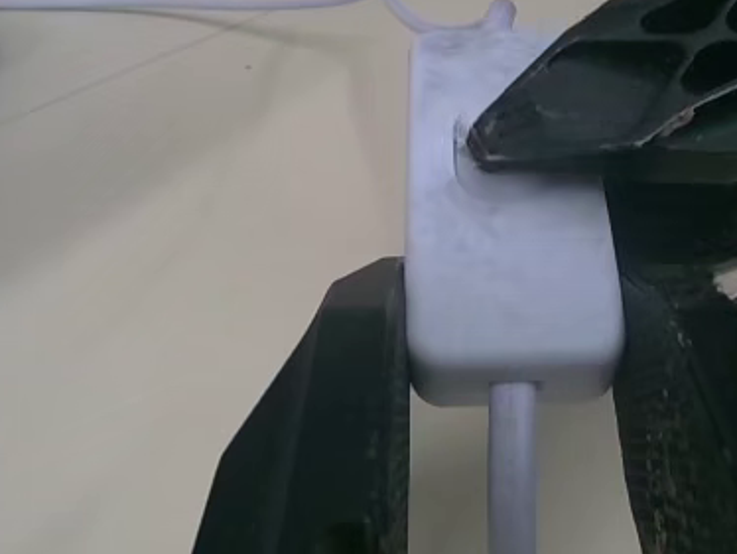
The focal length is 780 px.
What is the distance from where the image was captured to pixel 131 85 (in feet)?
1.140

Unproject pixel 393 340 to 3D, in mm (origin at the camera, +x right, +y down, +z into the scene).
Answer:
(2, 6, 76)

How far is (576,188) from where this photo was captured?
8.8cm

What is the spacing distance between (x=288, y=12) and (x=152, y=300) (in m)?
0.229

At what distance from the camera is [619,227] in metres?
0.111

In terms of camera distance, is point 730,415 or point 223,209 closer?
point 730,415

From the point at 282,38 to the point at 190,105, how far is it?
0.079 meters

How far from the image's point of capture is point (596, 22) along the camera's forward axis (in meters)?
0.092

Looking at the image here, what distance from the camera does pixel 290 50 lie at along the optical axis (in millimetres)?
380

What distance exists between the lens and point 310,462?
0.065m

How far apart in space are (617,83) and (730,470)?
0.157 feet

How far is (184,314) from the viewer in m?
0.237

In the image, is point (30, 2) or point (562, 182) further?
point (30, 2)

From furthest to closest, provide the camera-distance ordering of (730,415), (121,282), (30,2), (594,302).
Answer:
(30,2) > (121,282) > (594,302) > (730,415)

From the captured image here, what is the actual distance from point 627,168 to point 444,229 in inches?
0.91

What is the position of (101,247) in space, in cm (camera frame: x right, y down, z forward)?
(-8.6, -1.0, 26.1)

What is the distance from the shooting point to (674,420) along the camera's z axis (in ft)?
0.227

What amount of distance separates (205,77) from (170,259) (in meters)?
0.131

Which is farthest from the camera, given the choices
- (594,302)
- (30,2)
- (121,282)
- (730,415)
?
(30,2)

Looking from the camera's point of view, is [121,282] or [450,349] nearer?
[450,349]

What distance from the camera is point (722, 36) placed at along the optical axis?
0.266ft

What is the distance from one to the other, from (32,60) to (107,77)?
0.136 ft

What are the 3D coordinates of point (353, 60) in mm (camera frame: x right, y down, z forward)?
(-7, -105, 372)
